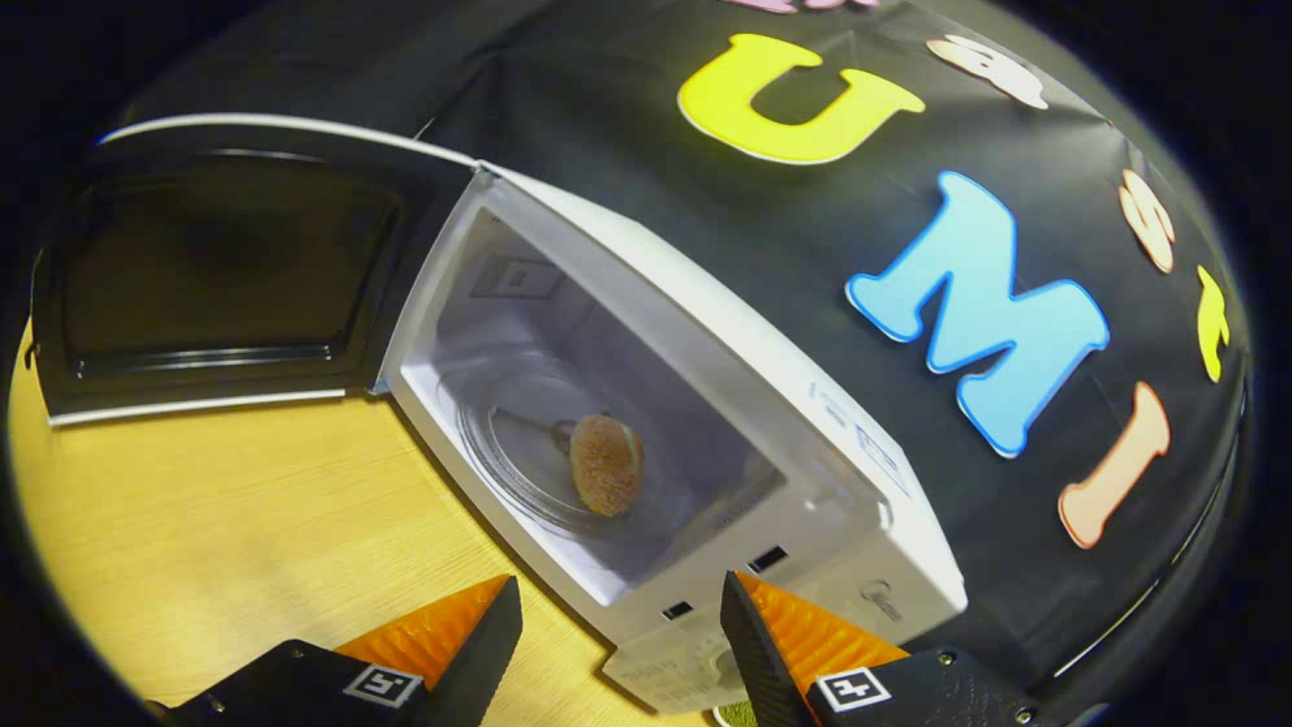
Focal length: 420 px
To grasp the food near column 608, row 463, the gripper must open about 6.3cm.
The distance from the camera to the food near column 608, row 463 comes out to 35.2cm.
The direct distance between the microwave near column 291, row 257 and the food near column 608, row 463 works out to 30.8cm.
